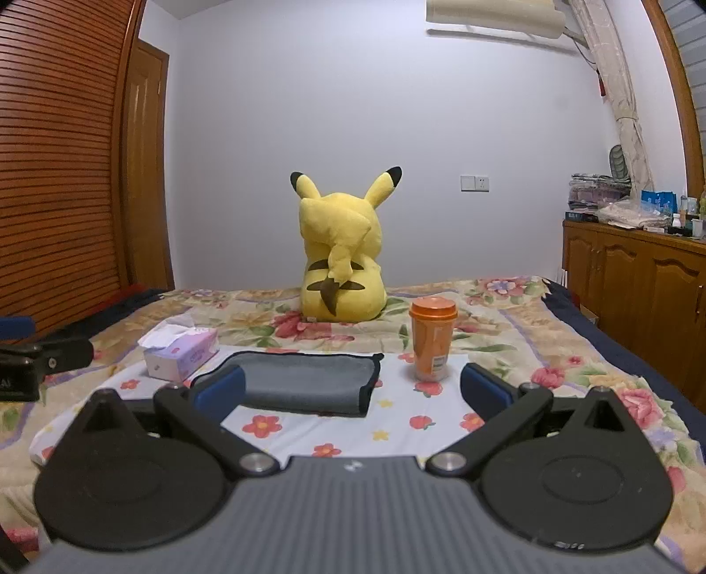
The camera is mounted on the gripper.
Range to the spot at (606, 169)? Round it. 1.56 m
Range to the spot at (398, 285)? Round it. 1.93 m
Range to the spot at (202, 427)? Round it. 0.07 m
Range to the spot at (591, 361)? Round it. 0.55 m
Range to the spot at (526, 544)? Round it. 0.03 m
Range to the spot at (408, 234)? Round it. 1.85 m
